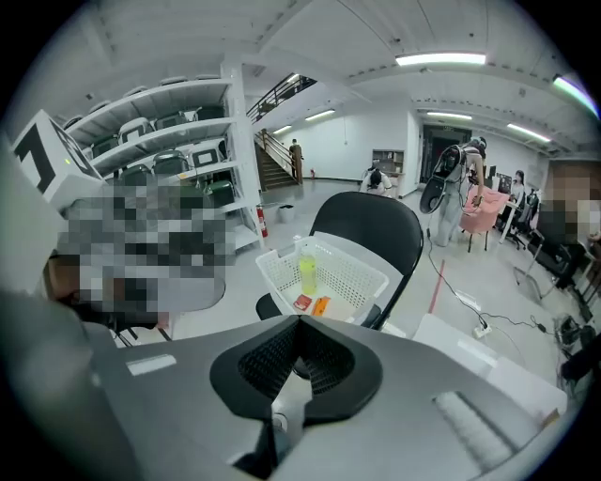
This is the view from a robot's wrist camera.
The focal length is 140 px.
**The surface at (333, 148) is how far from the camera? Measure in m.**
The surface at (333, 148) lies at roughly 4.168 m from the camera.

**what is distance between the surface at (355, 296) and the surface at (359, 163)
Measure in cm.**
Between the surface at (355, 296) and the surface at (359, 163), the distance is 449.4 cm.

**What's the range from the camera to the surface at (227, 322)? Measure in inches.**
The estimated depth of the surface at (227, 322) from the camera is 35.6 in.

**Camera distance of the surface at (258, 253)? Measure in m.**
The distance between the lens and the surface at (258, 253) is 1.653 m.

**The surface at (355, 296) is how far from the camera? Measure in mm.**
From where the picture was taken, the surface at (355, 296) is about 464 mm away.

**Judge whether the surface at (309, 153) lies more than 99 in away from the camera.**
yes

